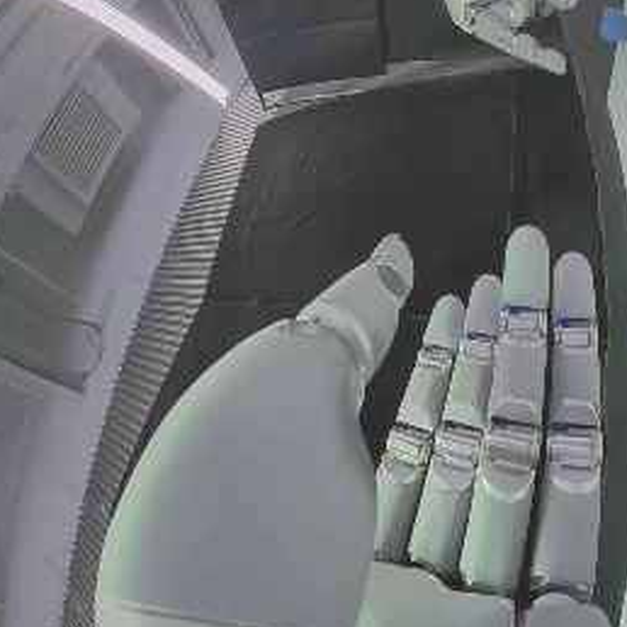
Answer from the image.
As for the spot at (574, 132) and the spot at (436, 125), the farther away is the spot at (436, 125).
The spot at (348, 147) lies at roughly 1103 mm from the camera.
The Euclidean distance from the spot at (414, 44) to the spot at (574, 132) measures 665 mm.
